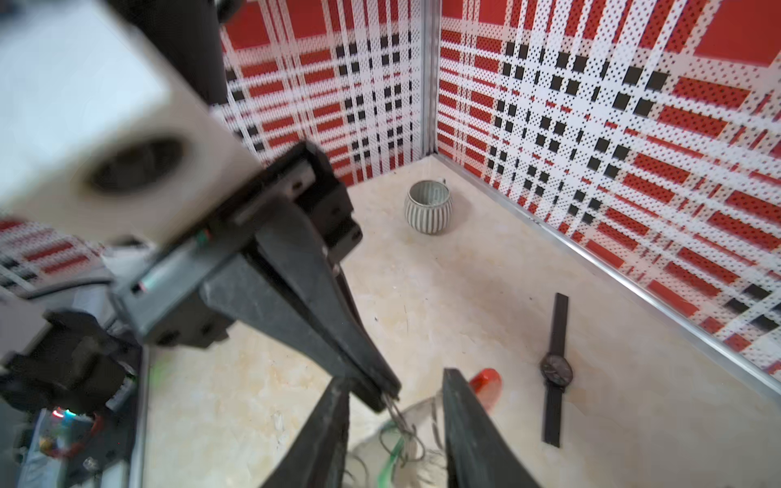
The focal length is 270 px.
(1) From the camera's view, to reach the ribbed grey mug, which way must the wristwatch travel horizontally?
[A] left
[B] right
Solution: [A]
(2) Against the ribbed grey mug, is the wristwatch down or up in the picture?
[A] up
[B] down
Solution: [B]
(3) Quick one: the ribbed grey mug wider than 5.4cm?
[A] Yes
[B] No
Solution: [A]
